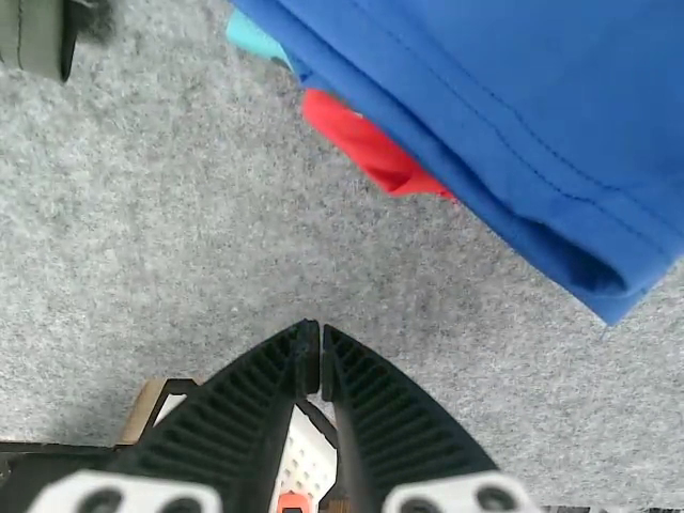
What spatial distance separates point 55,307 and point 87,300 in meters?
0.018

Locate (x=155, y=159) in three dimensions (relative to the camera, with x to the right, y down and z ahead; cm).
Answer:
(-7.4, -3.8, 19.9)

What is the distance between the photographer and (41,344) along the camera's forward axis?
0.825 ft

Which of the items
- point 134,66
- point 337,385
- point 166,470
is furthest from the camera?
point 134,66

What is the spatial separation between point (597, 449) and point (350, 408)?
0.224 metres

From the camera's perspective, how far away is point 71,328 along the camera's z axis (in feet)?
0.803

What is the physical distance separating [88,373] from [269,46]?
0.207 metres

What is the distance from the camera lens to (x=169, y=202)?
208 mm

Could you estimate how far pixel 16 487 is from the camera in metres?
0.272

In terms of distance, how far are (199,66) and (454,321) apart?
154 millimetres

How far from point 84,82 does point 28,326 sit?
133mm

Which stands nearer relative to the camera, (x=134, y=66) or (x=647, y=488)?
(x=134, y=66)

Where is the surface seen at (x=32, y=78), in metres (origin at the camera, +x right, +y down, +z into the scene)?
(-0.117, -0.067, 0.187)

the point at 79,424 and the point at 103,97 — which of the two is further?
the point at 79,424

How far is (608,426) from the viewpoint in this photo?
254 millimetres

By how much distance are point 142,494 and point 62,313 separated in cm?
20.1

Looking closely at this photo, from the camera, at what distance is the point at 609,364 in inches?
9.24

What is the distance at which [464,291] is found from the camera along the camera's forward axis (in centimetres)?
21.9

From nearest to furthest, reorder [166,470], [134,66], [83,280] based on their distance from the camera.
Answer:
[166,470], [134,66], [83,280]

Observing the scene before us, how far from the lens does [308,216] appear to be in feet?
0.676

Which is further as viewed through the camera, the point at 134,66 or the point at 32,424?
the point at 32,424

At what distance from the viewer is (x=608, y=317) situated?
131mm

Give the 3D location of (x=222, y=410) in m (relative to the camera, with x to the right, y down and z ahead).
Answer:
(-0.023, 0.031, 0.096)
